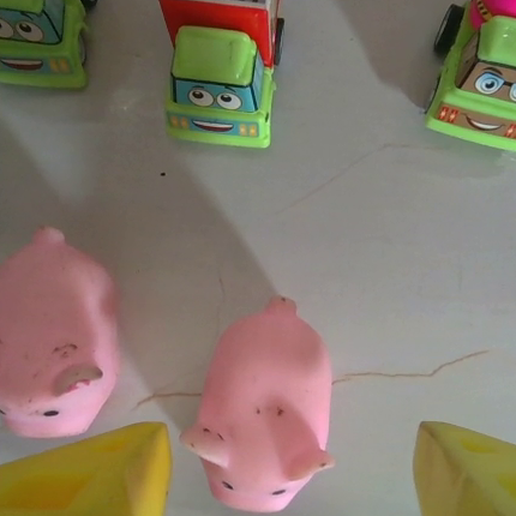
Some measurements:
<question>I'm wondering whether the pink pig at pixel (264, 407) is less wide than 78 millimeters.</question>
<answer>yep</answer>
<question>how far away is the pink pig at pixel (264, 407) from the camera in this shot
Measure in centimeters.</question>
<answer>10.3</answer>
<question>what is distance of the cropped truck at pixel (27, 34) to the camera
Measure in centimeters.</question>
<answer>12.3</answer>
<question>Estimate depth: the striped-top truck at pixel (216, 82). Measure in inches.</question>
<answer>4.5</answer>
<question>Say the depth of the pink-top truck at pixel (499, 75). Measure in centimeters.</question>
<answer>11.7</answer>
